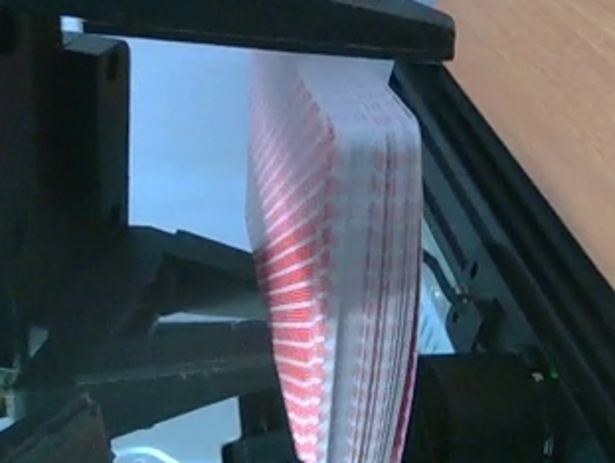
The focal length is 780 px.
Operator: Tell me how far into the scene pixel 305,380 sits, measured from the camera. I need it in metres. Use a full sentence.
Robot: Pixel 305,380 lies at roughly 0.127 m from the camera.
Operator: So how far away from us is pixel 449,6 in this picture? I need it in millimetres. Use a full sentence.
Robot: Pixel 449,6 lies at roughly 492 mm from the camera.
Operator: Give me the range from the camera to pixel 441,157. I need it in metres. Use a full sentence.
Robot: Pixel 441,157 has a depth from the camera of 0.504 m.
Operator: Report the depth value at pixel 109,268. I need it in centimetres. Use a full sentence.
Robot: Pixel 109,268 sits 18.2 cm from the camera.
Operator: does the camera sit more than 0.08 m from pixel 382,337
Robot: Yes
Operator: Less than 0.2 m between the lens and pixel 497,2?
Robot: No
